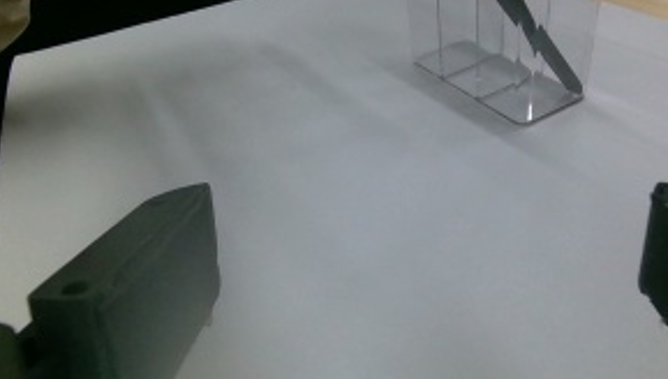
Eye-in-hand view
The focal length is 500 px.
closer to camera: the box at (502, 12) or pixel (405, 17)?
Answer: box at (502, 12)
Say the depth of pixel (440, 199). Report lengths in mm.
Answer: 264
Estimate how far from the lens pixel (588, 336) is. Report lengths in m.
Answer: 0.187
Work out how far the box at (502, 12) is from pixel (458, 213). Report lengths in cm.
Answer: 11.8
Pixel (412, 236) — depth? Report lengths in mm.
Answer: 246
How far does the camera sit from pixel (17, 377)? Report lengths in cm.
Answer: 5.3
